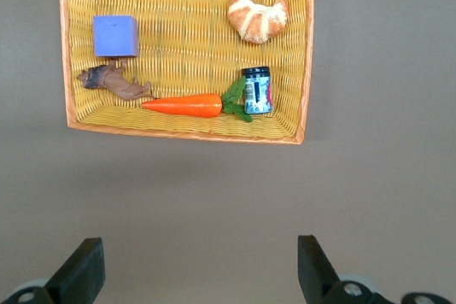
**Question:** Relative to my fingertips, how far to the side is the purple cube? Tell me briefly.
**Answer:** Approximately 6.2 inches to the left.

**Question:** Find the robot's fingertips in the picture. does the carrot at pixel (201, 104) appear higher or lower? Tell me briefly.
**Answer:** In the picture, the carrot at pixel (201, 104) appears higher than the robot's fingertips.

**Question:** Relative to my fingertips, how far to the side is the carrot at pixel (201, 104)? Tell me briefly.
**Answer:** Approximately 0.9 inches to the left.

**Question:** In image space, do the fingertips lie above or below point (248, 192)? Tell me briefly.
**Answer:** The fingertips appear below point (248, 192) in the picture.

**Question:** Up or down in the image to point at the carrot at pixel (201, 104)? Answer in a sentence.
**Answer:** Move up in the image.

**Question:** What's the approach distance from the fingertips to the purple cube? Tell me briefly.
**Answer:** 14.9 inches ahead.

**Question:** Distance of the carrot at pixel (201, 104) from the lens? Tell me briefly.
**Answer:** 22.3 inches from the camera.

